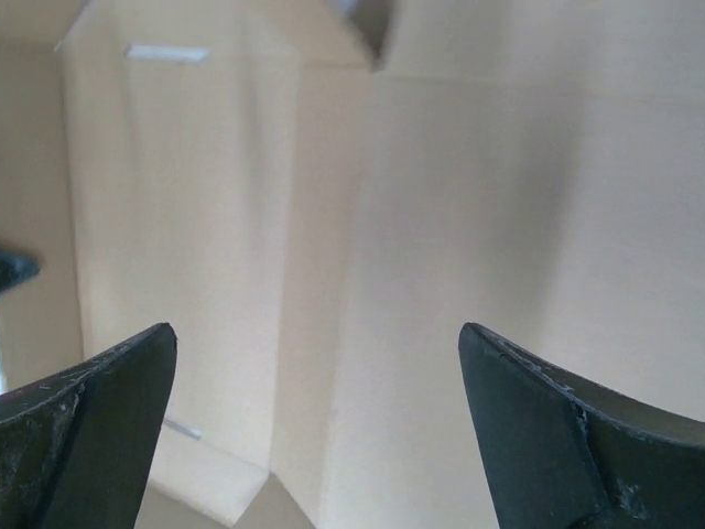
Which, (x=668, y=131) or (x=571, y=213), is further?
(x=571, y=213)

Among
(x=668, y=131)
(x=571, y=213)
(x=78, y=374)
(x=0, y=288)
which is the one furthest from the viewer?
(x=0, y=288)

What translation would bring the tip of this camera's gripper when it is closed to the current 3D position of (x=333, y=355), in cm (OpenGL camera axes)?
(0.0, -3.2, -13.0)

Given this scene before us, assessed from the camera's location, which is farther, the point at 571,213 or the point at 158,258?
the point at 158,258

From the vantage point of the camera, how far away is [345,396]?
0.282m

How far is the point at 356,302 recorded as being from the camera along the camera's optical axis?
0.263 metres

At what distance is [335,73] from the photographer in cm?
23.4

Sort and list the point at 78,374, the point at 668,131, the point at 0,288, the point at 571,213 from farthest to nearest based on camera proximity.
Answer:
the point at 0,288 > the point at 571,213 > the point at 668,131 > the point at 78,374

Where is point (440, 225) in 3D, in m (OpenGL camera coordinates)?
(0.042, 0.019, -0.233)

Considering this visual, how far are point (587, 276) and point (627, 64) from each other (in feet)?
0.282

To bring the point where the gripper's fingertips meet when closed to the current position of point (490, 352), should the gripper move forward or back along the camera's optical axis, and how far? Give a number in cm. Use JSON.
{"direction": "back", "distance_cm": 2.5}

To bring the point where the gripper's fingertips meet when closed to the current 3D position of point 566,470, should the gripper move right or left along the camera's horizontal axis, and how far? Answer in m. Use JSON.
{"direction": "right", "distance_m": 0.049}

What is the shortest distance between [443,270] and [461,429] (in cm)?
8.9

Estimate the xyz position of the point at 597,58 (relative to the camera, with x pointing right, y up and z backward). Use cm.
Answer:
(9.6, 8.1, -19.1)

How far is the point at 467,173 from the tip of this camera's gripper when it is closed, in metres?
0.116

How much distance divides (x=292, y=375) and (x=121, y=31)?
0.233 meters

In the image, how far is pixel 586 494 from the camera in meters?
0.079

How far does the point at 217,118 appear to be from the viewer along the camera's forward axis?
26.8 cm

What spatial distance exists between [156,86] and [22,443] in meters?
0.257

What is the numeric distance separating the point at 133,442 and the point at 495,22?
0.668 feet

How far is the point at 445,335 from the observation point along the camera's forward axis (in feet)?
0.811

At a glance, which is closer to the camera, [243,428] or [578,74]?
[578,74]

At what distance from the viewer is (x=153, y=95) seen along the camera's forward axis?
281 mm

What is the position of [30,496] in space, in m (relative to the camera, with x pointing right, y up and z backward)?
(-0.051, -0.037, -0.072)

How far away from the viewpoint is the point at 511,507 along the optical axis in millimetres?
110

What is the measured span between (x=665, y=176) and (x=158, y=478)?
39.8cm

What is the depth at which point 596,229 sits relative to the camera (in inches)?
8.10
